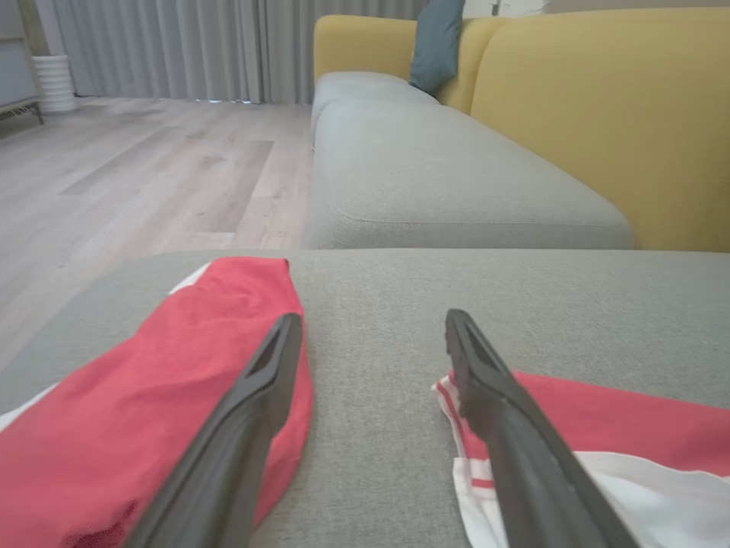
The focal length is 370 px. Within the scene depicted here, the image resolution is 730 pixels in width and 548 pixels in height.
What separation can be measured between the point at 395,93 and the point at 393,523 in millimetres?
1734

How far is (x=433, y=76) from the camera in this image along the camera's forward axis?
1.743 metres

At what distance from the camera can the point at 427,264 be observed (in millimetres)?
392

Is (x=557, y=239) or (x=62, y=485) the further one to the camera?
(x=557, y=239)

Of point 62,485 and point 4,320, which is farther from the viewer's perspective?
point 4,320

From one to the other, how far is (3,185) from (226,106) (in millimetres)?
2002

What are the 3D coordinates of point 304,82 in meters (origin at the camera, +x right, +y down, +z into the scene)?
(-0.536, -1.708, 3.381)

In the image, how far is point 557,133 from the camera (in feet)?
3.071

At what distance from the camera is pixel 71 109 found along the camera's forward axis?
8.645 feet

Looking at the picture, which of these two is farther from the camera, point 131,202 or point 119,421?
point 131,202

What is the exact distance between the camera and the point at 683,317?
0.313m

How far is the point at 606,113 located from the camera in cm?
77.2

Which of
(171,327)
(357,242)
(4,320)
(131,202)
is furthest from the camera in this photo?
(131,202)

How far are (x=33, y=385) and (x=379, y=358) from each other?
0.240 m

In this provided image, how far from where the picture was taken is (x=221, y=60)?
320.6 centimetres

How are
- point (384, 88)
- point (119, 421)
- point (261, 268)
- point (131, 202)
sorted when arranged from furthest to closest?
point (384, 88) > point (131, 202) > point (261, 268) > point (119, 421)

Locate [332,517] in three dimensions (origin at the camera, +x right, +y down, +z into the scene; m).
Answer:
(-0.016, 0.118, 0.174)

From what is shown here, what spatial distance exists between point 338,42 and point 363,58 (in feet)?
0.626

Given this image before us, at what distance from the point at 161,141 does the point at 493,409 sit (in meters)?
2.478

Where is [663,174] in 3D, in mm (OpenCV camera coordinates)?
(522, -174, 631)

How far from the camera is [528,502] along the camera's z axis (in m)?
0.057

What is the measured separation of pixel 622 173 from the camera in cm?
71.9

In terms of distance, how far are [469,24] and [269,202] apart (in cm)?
114.8
